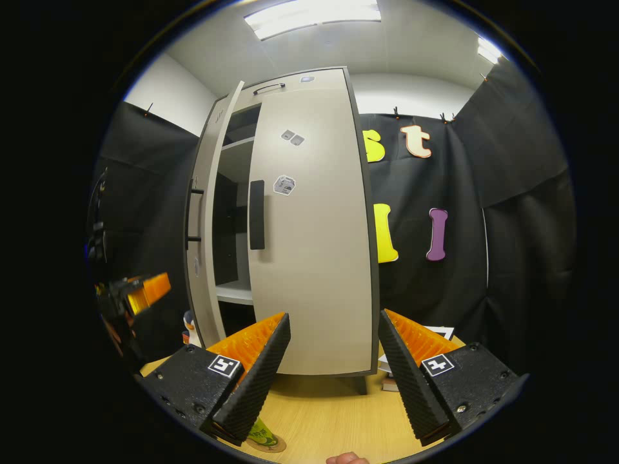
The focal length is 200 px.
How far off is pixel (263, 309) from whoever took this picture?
Roughly 33.4 centimetres.
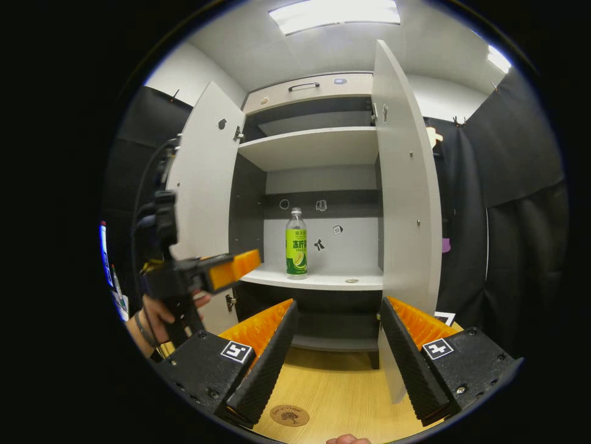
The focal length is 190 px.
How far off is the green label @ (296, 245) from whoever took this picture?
Roughly 54.2 centimetres.
